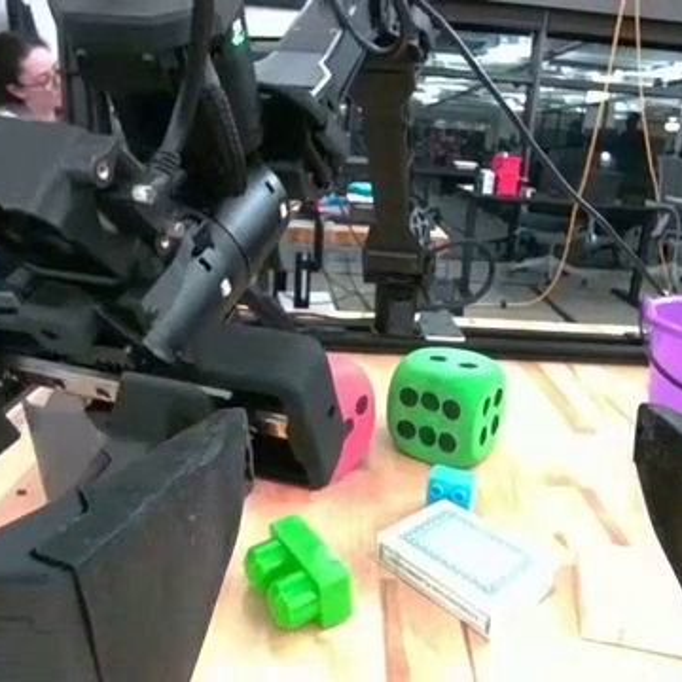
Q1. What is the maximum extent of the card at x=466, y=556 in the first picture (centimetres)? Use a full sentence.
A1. The longest visible dimension of the card at x=466, y=556 in the first picture is 9.3 centimeters.

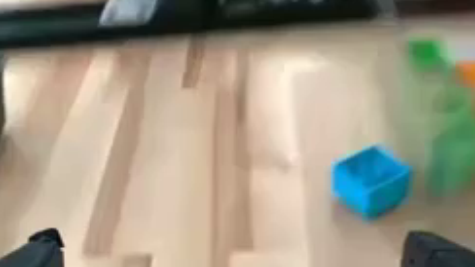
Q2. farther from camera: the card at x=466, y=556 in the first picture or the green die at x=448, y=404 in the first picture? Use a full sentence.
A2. Of the pair the card at x=466, y=556 in the first picture and the green die at x=448, y=404 in the first picture, the one farther out is the green die.

